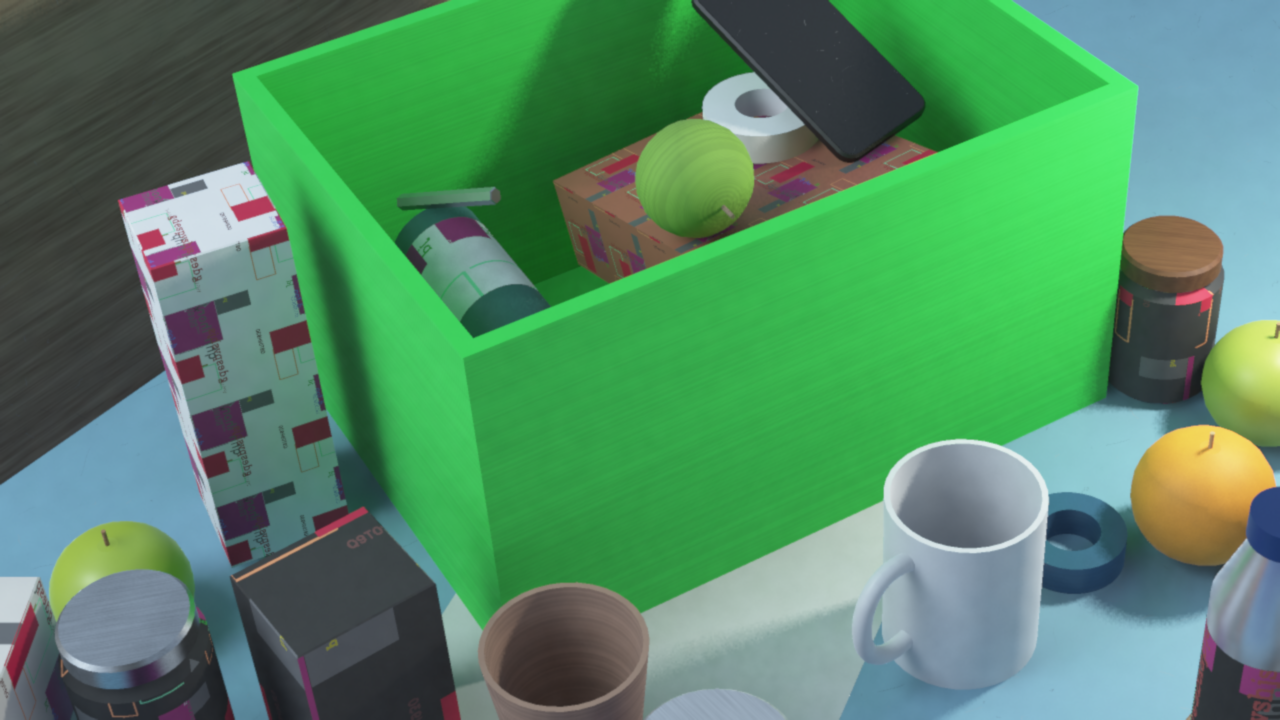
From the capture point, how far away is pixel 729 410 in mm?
1088

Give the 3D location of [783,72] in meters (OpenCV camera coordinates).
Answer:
(0.083, -0.166, 1.205)

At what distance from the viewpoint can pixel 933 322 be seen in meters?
1.133

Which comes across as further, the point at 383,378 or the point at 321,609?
the point at 383,378

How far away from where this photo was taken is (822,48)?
3.992 feet

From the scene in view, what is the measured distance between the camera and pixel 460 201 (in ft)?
3.942

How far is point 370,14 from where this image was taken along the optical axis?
1.629 m

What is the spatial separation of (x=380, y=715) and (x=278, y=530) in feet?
0.665

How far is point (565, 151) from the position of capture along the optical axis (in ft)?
4.331

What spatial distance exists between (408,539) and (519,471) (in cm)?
18.6

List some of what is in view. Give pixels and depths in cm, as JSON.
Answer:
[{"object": "jar", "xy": [1165, 308], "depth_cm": 119.1}, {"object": "mug", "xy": [953, 590], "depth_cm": 104.1}]

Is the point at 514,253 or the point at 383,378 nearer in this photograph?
the point at 383,378

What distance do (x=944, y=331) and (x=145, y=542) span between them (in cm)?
44.5

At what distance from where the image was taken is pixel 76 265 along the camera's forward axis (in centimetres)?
149.0

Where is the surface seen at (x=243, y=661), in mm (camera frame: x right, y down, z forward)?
(-215, 164, 1135)

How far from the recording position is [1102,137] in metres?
1.119

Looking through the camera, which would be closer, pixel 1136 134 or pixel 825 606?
pixel 825 606

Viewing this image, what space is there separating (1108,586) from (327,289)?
1.509ft
